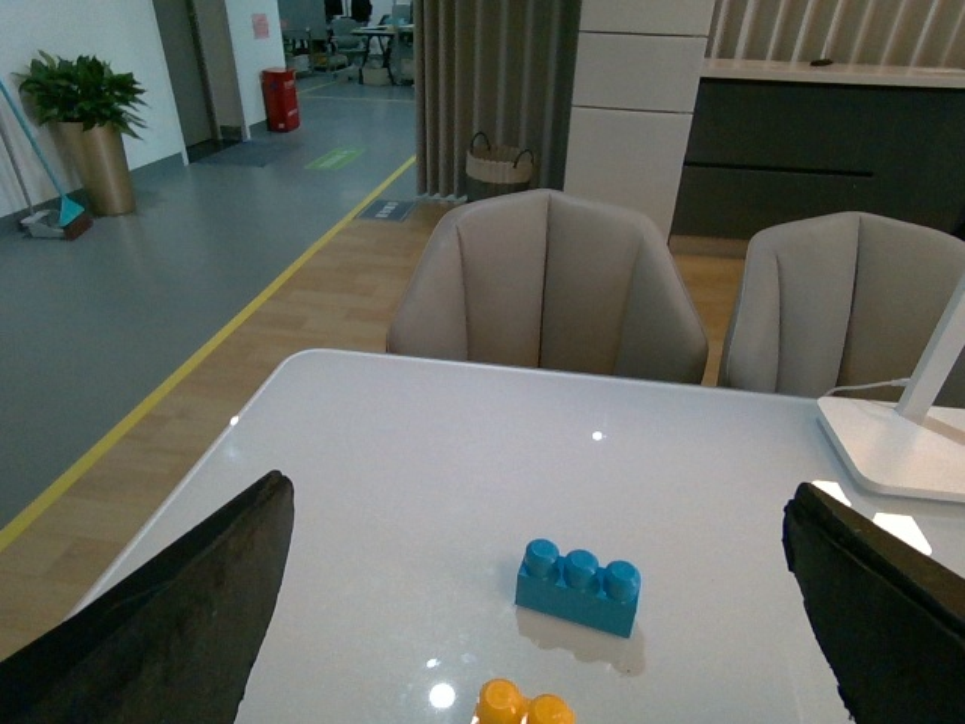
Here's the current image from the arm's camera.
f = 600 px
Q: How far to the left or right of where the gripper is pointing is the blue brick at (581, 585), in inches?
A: Right by 2.7 in.
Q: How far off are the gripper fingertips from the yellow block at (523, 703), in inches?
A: About 12.9 in.
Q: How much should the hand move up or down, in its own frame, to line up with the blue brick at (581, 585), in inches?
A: Down by 11.8 in.
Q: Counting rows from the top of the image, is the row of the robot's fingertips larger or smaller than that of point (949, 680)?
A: Smaller.
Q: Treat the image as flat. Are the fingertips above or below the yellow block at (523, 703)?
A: Above.
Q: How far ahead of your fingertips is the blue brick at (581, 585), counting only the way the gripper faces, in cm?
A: About 23.6 cm.
